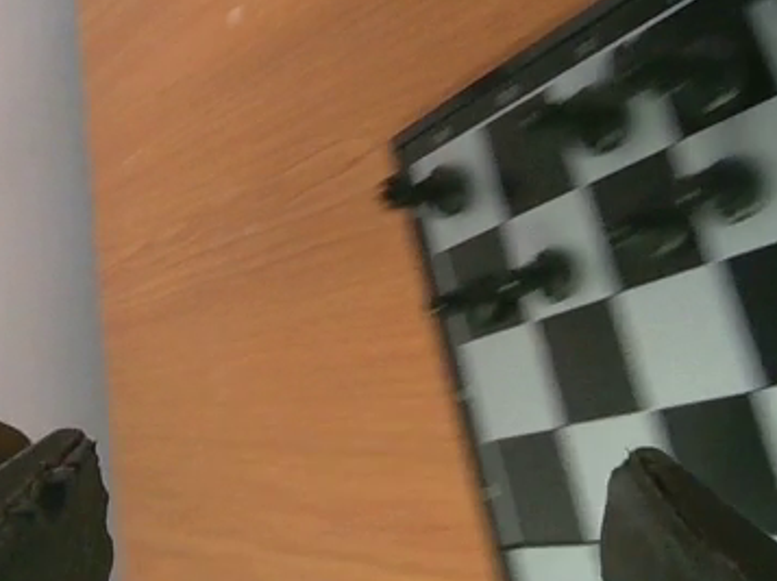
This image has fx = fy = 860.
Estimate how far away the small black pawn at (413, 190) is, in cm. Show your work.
Real size ≈ 3.0 cm
Edge pixels: (381, 190), (469, 190)
Apparent size = 469 − 381 = 88 px
Depth = focal length × real size ÷ apparent size = 860 × 3.0 ÷ 88 = 29.3 cm
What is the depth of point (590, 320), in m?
0.24
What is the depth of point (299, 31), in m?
0.38
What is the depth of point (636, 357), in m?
0.23
